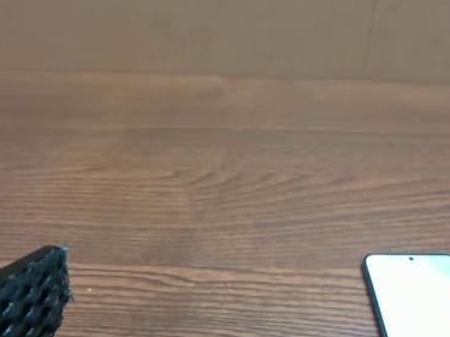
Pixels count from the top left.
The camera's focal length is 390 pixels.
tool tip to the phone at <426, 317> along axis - 0.111 m
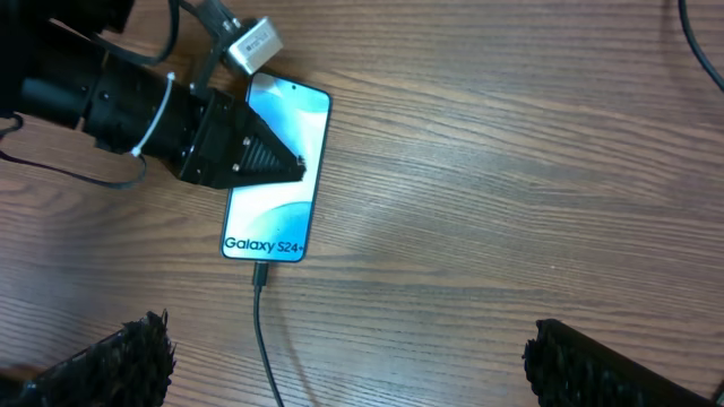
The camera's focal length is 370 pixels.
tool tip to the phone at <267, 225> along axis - 0.218 m
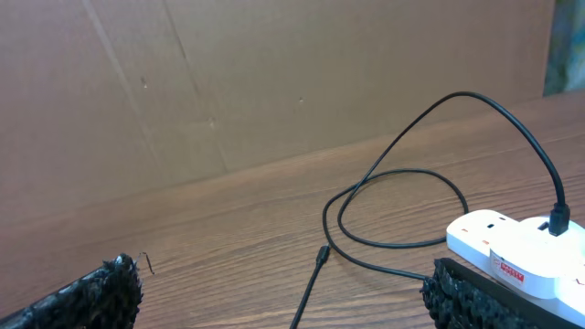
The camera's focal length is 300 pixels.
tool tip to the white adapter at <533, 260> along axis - 0.101 m
